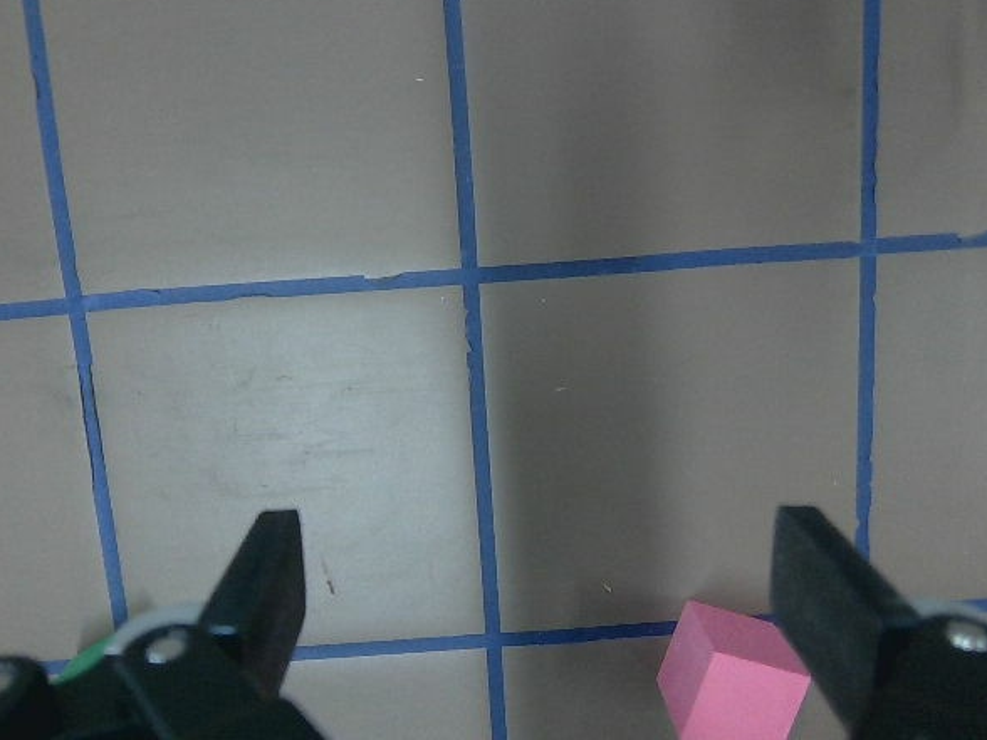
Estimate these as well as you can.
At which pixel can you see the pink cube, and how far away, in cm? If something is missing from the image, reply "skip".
(734, 673), 44.6 cm
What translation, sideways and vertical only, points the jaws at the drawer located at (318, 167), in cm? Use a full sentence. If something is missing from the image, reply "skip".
skip
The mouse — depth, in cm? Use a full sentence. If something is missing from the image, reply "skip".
skip
